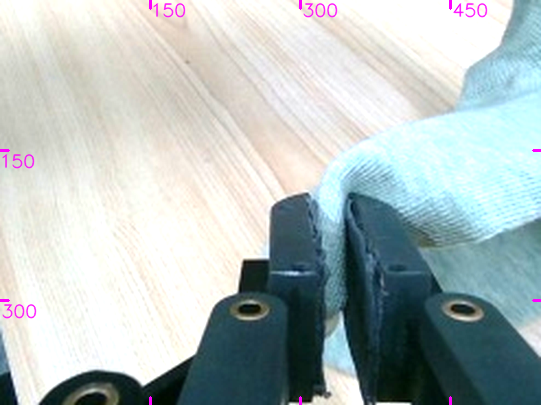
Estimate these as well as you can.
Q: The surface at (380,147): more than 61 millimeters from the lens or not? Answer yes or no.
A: Yes.
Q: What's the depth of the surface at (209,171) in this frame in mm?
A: Approximately 200 millimeters.
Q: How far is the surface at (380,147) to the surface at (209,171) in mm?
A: Approximately 108 millimeters.
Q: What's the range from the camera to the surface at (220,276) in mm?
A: Approximately 174 millimeters.
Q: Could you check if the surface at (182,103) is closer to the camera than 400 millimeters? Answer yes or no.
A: Yes.
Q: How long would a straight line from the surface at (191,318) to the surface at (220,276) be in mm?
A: Approximately 18 millimeters.
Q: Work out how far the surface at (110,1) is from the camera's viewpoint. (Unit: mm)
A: Approximately 279 millimeters.
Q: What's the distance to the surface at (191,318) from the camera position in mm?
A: Approximately 167 millimeters.
